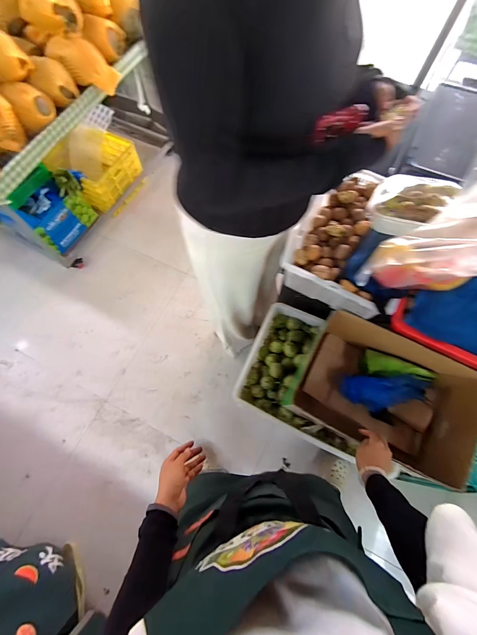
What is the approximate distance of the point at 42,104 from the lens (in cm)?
105.8

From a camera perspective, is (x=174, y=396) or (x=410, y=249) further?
(x=174, y=396)

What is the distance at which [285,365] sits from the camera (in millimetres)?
916

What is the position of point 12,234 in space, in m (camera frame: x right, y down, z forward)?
(-1.345, -0.496, 1.695)

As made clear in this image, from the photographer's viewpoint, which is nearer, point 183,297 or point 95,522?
point 95,522

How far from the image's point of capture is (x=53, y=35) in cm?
115.4

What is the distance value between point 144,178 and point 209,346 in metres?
1.13

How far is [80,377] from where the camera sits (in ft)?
4.70

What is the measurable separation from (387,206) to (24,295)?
1826 mm

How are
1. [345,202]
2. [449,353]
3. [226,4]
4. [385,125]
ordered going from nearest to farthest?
[226,4] < [385,125] < [449,353] < [345,202]

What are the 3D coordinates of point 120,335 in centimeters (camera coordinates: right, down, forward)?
(-62.6, 9.5, 150.7)

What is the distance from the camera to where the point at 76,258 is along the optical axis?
157.0 centimetres

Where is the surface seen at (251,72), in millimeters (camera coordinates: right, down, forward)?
(17, -314, 364)

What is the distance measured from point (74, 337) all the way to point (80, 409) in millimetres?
381

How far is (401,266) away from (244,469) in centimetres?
111.1

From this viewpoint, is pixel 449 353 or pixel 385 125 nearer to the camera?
pixel 385 125

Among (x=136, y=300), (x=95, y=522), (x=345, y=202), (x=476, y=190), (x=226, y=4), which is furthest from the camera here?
(x=136, y=300)

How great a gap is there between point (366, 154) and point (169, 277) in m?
1.32

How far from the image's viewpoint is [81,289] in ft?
5.32

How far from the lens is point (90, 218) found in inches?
67.03

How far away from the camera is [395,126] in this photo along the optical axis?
435 mm

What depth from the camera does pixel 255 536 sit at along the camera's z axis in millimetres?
309

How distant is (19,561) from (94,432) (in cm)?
47.2
